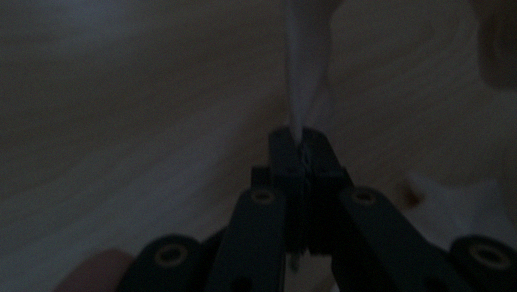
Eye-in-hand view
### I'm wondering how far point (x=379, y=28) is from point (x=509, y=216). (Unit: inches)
Roughly 6.2 inches in a straight line.

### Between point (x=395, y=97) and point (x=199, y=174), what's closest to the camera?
I'd say point (x=199, y=174).

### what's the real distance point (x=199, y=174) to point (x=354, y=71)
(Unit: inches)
Approximately 5.0 inches.

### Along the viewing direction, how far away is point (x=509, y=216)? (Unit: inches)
About 6.8 inches from the camera.

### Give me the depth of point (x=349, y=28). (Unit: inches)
About 8.4 inches.

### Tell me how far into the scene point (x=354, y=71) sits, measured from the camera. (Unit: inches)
About 7.5 inches.

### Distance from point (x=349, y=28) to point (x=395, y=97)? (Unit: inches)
I get 2.5 inches.

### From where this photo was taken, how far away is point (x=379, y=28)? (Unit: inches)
Close to 8.8 inches.

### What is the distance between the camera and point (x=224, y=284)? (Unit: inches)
Roughly 1.9 inches.

